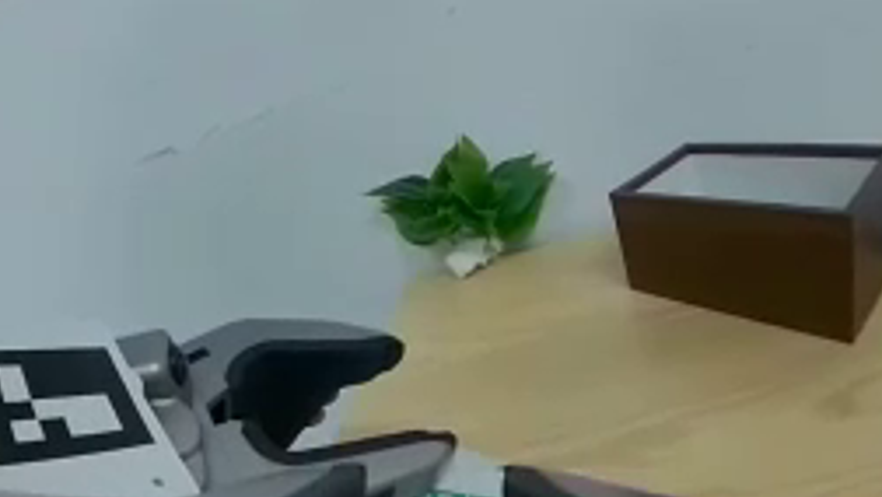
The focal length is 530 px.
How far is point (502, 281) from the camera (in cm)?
58.5
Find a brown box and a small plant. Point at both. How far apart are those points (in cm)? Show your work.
Brown box: pixel (785, 236), depth ~ 32.2 cm
Small plant: pixel (474, 204), depth ~ 59.3 cm
Difference across the image ~ 19.6 cm
Depth difference = 59.3 - 32.2 = 27.1 cm
Total distance = sqrt(difference across the image**2 + depth difference**2) = sqrt(19.6**2 + 27.1**2) = 33.4 cm
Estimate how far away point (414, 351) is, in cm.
50.9
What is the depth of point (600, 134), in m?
0.595
